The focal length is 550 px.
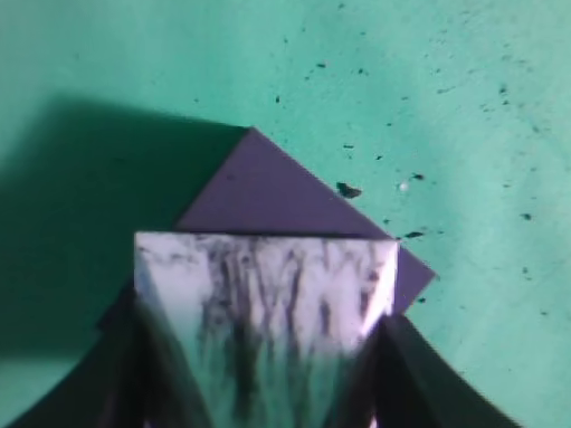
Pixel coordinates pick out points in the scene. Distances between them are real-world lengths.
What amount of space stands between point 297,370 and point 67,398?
0.041m

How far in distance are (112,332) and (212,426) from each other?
0.026m

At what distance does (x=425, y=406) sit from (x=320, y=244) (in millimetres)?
36

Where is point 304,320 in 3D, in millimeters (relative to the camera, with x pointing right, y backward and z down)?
(4, -105, 20)

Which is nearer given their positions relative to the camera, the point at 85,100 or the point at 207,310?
the point at 207,310

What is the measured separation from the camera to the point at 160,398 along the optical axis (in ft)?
0.342

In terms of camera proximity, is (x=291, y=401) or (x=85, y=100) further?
(x=85, y=100)

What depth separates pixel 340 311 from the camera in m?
0.107

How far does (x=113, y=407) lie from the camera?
85 mm

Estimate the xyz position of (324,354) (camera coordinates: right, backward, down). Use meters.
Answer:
(0.007, -0.105, 0.027)

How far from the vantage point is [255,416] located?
0.103m

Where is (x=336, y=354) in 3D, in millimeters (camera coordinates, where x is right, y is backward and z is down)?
(10, -105, 27)

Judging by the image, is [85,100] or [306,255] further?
[85,100]

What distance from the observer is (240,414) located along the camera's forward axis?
0.103m

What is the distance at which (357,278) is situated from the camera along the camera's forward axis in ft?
0.358

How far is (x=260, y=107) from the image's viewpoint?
16.2cm

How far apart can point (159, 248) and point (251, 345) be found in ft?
0.083

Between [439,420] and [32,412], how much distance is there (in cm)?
5.8

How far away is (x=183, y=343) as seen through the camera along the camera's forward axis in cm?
10.2

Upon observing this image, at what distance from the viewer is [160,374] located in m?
0.104
